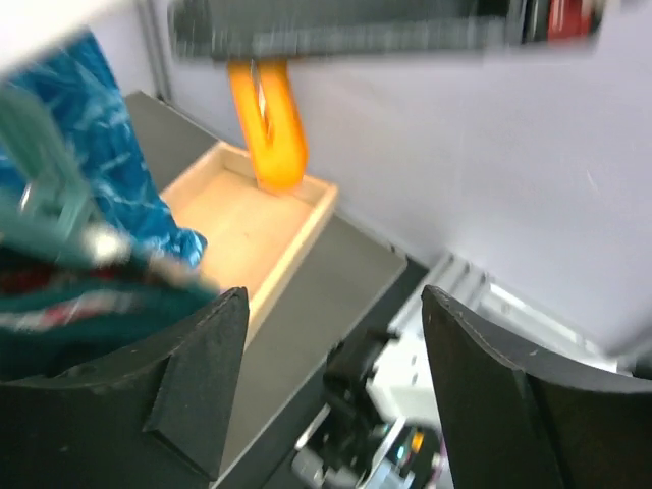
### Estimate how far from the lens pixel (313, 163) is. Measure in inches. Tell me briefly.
From where the picture was taken, pixel (313, 163) is about 28.7 inches away.

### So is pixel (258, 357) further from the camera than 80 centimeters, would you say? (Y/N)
N

